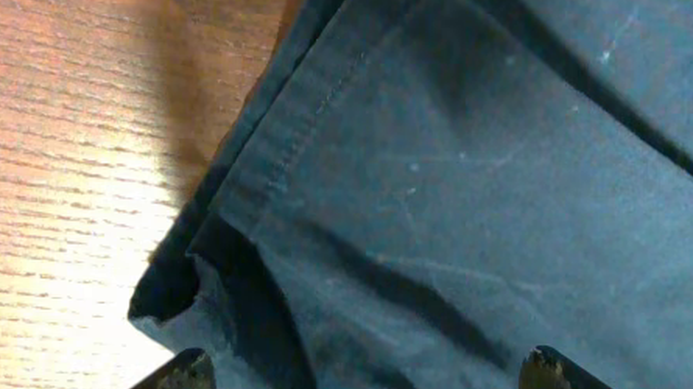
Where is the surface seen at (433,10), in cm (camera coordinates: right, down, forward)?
(2.2, -4.7, 12.9)

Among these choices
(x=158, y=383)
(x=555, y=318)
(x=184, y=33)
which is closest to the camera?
(x=158, y=383)

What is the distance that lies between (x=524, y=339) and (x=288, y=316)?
0.079 m

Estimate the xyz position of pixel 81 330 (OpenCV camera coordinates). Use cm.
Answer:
(-7.3, 3.8, 14.2)

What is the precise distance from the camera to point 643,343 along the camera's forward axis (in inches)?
6.96

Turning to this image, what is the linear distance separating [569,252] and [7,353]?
16.7cm

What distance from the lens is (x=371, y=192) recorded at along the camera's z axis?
0.466ft

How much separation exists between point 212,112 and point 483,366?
117mm

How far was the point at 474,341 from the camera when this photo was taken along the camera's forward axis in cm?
16.3

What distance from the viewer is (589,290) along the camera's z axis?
16.5 centimetres

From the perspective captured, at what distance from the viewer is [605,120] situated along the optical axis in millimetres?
147

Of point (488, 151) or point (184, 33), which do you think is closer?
point (184, 33)

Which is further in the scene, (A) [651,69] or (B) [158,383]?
(A) [651,69]

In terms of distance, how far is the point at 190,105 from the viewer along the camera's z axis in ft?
0.418

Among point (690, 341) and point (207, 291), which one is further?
point (690, 341)

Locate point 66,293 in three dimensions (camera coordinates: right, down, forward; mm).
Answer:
(-75, 26, 138)

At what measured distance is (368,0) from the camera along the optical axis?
12.6cm

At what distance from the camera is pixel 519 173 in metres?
0.148

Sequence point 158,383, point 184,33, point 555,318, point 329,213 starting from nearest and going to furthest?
point 158,383 < point 184,33 < point 329,213 < point 555,318

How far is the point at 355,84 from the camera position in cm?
13.2

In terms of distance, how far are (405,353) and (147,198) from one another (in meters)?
0.090

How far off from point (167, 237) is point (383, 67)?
0.073m

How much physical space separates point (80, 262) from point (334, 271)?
6.8cm
